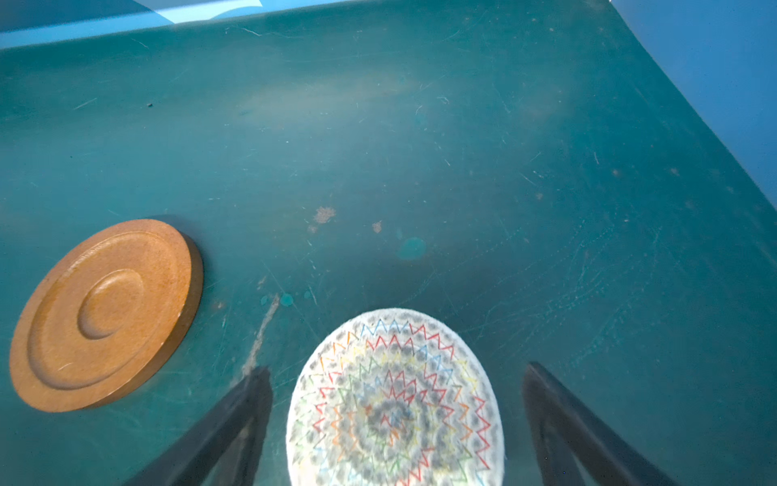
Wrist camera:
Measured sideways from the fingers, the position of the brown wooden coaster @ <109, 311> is 17.8 cm left.
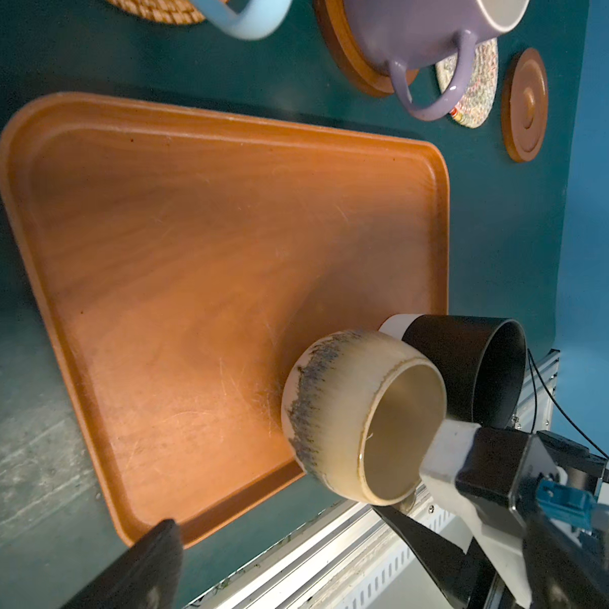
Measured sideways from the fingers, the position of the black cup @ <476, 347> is 8.8 cm right.
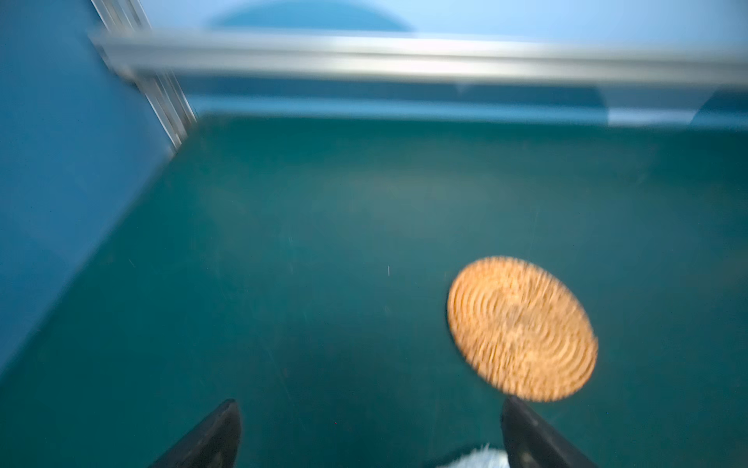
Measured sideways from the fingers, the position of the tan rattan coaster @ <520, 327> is 11.3 cm right.
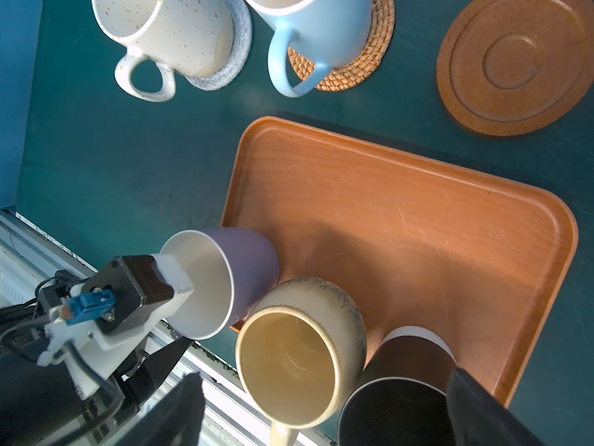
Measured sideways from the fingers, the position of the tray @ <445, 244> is 11.2 cm right.
